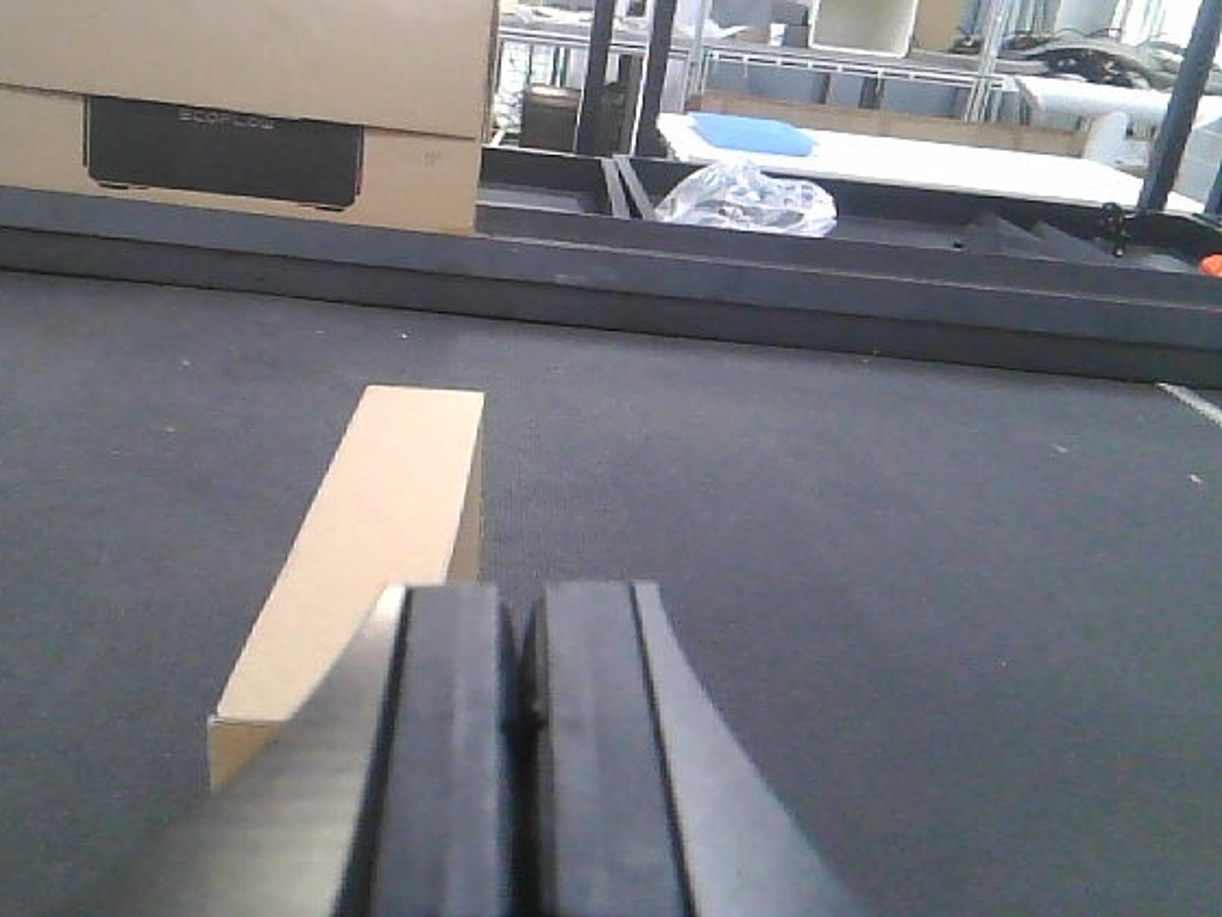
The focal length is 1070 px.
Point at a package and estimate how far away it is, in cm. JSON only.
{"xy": [735, 197], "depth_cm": 172.3}
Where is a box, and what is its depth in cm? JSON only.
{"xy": [149, 72], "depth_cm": 94.7}
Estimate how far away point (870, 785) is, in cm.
49.5
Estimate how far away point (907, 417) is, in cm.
89.9
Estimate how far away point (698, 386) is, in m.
0.910
